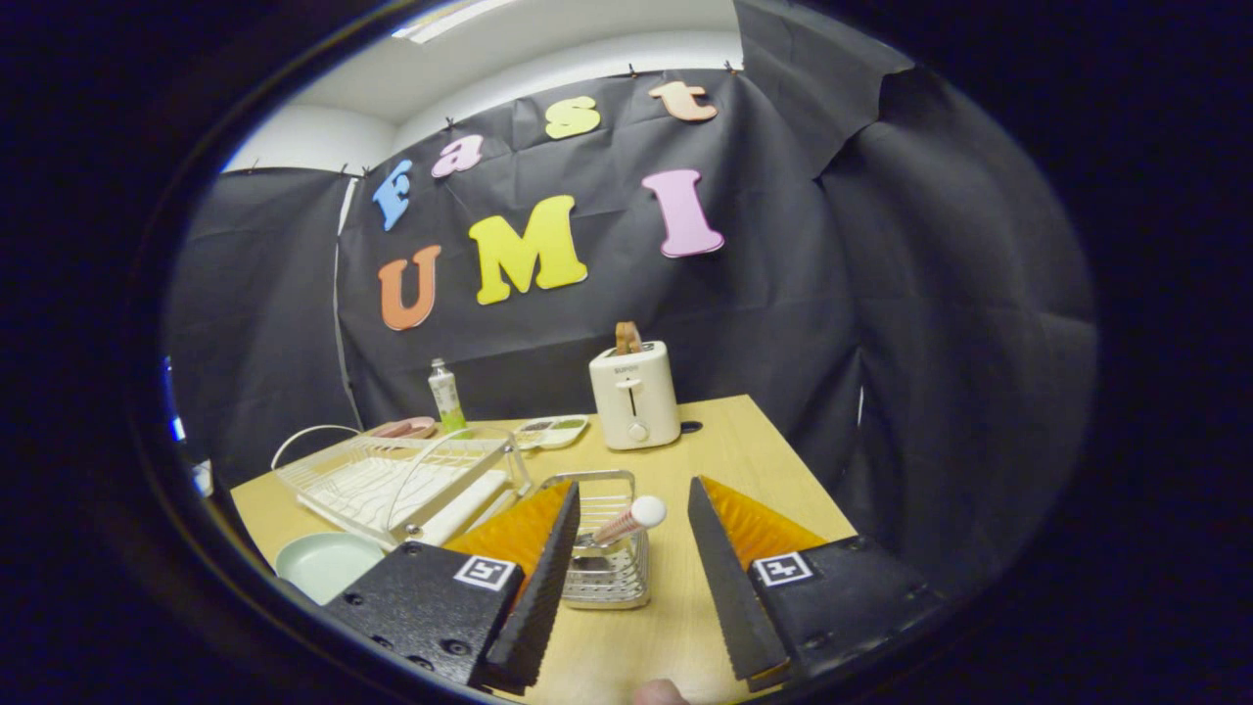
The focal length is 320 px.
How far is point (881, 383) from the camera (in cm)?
60.5
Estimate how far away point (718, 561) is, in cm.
8.4
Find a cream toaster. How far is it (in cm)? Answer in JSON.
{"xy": [632, 385], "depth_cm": 44.3}
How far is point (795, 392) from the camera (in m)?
0.742
